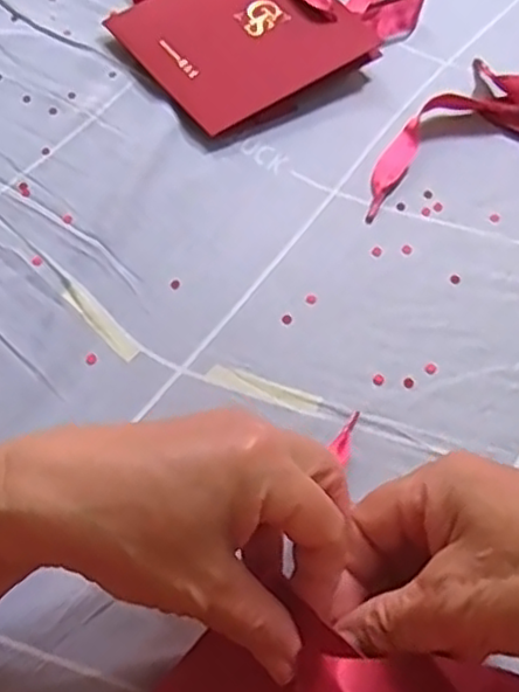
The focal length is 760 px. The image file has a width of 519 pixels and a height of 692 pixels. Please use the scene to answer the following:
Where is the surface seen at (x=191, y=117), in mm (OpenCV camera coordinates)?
(-45, -148, 490)

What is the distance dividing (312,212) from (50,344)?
0.575ft

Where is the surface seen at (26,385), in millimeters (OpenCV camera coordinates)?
(-117, 20, 375)

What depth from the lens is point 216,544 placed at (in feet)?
0.803

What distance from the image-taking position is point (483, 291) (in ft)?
1.414

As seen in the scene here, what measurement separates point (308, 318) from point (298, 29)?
234mm

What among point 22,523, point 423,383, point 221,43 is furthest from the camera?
point 221,43

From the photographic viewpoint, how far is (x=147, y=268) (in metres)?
0.424

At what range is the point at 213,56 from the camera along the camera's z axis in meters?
0.513

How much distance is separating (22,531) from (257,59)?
15.21 inches

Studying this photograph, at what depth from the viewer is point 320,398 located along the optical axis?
0.383 meters

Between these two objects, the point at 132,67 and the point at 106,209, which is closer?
the point at 106,209

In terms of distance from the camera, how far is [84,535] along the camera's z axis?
23.6 centimetres

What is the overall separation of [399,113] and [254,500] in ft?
1.147

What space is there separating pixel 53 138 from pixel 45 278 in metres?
0.119

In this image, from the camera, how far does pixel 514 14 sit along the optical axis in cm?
59.9

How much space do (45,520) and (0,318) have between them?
19.2cm

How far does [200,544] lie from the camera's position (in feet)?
0.793

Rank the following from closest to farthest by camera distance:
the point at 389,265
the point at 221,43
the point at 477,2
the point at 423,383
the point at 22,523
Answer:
the point at 22,523, the point at 423,383, the point at 389,265, the point at 221,43, the point at 477,2

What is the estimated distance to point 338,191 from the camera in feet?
1.545

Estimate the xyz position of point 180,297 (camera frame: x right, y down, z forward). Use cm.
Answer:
(-4.4, -2.7, 41.6)

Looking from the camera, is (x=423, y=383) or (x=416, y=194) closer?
(x=423, y=383)
